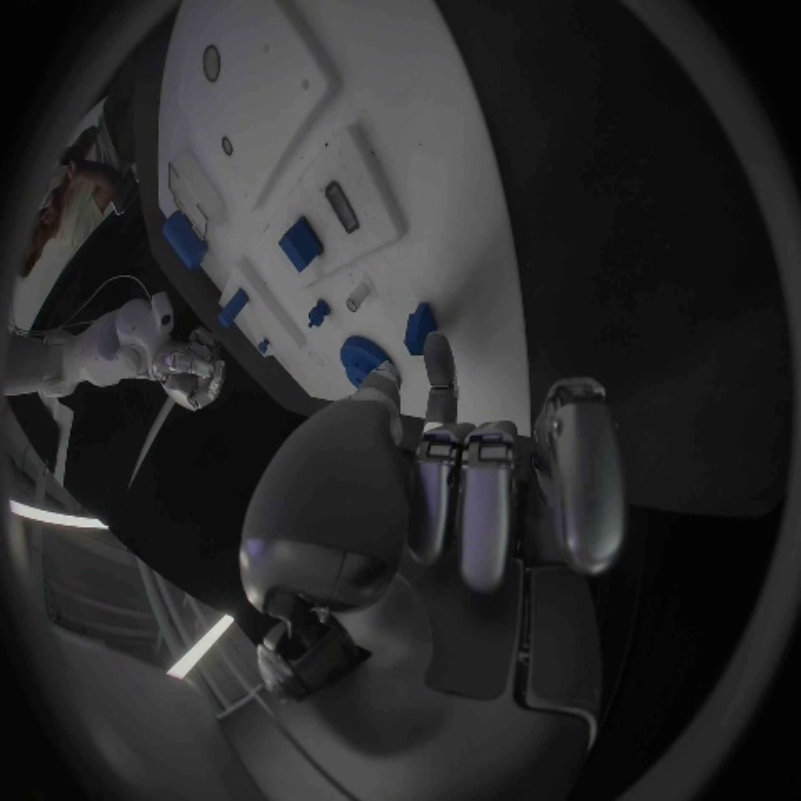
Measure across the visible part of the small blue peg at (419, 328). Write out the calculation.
True span ≈ 2.8 cm
Edges: (407, 350), (432, 306)
Span in pixels = sqrt((432 - 407)^2 + (350 - 306)^2) = 51 px
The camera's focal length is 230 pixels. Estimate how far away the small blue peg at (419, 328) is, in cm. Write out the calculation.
Depth = focal length * true span / span in pixels = 230 * 2.8 / 51 = 12.6 cm
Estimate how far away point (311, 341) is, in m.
0.241
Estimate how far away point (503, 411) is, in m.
0.163
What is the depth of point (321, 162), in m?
0.083
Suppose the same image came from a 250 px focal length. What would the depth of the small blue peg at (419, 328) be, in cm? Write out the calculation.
Depth = focal length * true span / span in pixels = 250 * 2.8 / 51 = 13.7 cm
